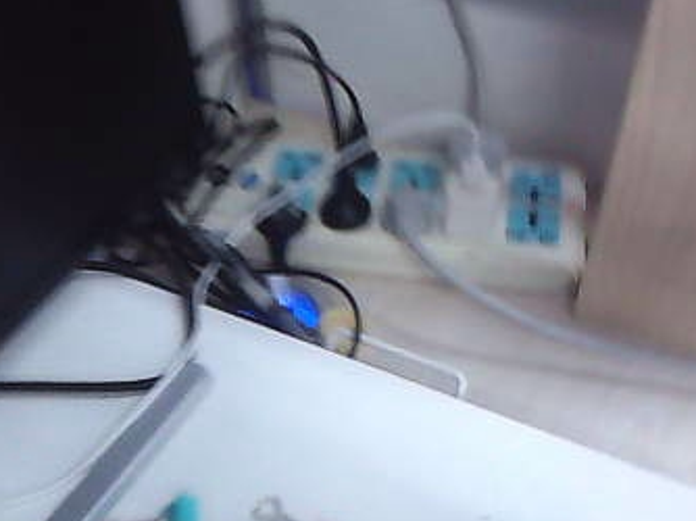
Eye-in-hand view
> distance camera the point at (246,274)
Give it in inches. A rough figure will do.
23 inches
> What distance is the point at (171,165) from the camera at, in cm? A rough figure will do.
54 centimetres
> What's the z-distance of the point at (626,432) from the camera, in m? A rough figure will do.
0.57 metres
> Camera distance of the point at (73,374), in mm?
522 millimetres
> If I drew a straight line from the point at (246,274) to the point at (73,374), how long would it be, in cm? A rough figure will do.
13 centimetres
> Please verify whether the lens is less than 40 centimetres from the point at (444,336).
no
